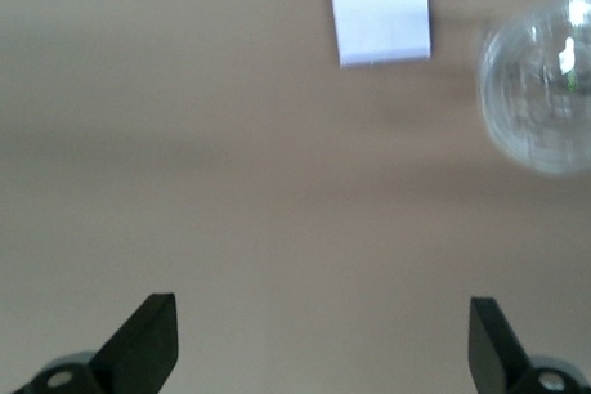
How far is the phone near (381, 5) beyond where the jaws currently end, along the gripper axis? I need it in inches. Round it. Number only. 10
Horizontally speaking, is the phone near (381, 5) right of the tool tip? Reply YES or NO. YES
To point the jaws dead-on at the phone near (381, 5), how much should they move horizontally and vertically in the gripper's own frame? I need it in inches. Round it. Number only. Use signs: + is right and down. (1, -5)
